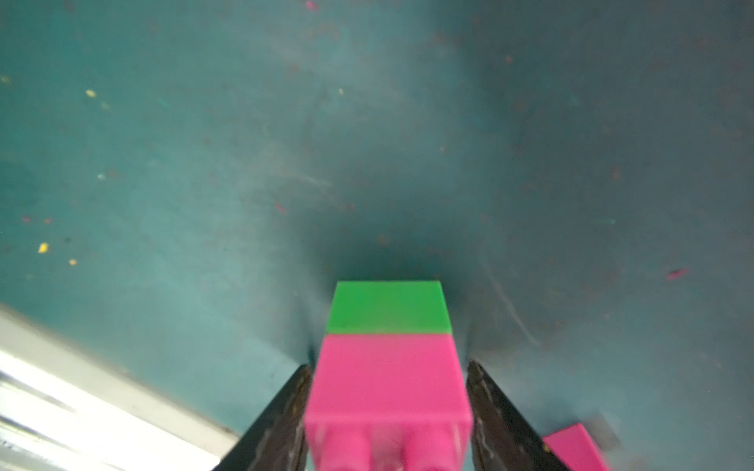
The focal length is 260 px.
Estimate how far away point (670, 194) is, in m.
0.071
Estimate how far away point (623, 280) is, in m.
0.082
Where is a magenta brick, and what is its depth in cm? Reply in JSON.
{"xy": [387, 387], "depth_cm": 5.7}
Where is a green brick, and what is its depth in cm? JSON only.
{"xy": [387, 308], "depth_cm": 7.3}
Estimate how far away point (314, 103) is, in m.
0.062
